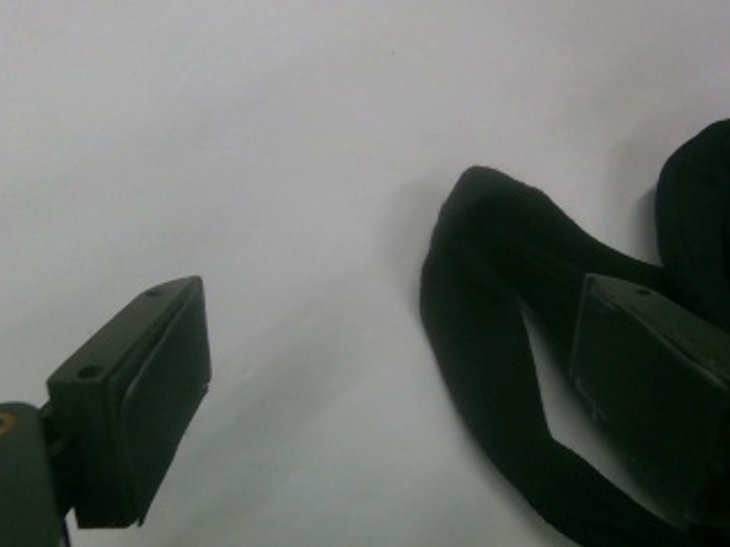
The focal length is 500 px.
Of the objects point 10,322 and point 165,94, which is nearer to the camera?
point 10,322

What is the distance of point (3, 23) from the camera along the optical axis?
0.183m

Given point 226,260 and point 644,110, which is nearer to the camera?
point 226,260

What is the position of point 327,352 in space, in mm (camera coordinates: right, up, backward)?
(-12, -24, -153)

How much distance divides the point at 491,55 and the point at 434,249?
0.121m

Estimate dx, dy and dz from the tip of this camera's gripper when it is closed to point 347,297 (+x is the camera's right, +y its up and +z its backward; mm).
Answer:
(-10, 0, -49)

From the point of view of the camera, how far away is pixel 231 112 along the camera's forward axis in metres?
0.188

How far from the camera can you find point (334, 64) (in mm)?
213

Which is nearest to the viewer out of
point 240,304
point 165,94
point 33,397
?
point 33,397

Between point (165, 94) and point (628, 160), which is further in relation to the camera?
point (628, 160)

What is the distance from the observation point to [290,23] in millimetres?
219

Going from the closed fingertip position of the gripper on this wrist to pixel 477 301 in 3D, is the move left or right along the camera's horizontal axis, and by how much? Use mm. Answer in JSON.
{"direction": "right", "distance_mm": 34}

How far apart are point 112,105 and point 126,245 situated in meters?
0.060

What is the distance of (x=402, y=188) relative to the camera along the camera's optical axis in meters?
0.190

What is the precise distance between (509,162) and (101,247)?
0.159 meters

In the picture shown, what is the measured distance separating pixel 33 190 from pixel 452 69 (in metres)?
0.179

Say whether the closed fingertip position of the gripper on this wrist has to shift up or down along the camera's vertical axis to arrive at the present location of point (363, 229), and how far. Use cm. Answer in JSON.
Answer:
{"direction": "up", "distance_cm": 2.3}

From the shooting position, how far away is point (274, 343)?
0.492ft

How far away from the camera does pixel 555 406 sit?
0.541ft

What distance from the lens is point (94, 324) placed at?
0.140m

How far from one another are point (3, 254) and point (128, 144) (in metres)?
0.055

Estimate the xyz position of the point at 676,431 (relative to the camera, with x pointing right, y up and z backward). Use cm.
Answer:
(4.6, -2.3, -7.5)

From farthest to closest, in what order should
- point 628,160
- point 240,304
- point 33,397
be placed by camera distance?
point 628,160, point 240,304, point 33,397

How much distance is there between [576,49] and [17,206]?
263mm

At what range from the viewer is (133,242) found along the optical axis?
6.07 inches

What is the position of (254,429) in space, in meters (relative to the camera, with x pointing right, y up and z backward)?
(-0.031, -0.044, -0.137)

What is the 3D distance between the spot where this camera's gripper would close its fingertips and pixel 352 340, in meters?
0.045
